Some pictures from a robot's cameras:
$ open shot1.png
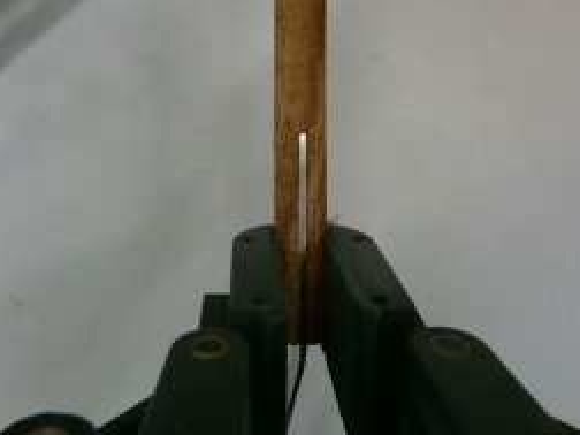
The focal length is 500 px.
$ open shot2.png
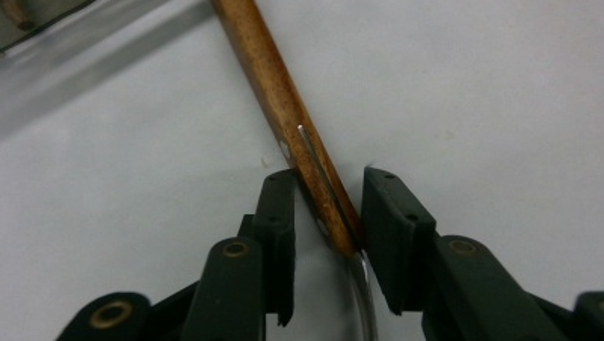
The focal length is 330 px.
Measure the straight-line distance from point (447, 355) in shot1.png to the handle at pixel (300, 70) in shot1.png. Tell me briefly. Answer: Somewhere around 0.051 meters.
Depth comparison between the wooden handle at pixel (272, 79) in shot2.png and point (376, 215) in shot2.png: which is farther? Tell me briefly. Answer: I'd go with the wooden handle at pixel (272, 79) in shot2.png.
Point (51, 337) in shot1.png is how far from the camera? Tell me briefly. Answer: I'd say 0.133 meters.
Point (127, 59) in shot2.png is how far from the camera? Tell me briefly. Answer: Point (127, 59) in shot2.png sits about 0.113 meters away.
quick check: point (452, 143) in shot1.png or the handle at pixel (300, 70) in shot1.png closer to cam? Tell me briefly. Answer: It looks like the handle at pixel (300, 70) in shot1.png is nearer.
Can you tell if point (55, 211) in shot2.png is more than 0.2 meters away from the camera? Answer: No
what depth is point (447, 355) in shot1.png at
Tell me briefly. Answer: The camera is 0.069 meters from point (447, 355) in shot1.png.
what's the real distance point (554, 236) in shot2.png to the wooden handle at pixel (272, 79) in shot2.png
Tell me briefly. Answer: Around 0.108 meters.
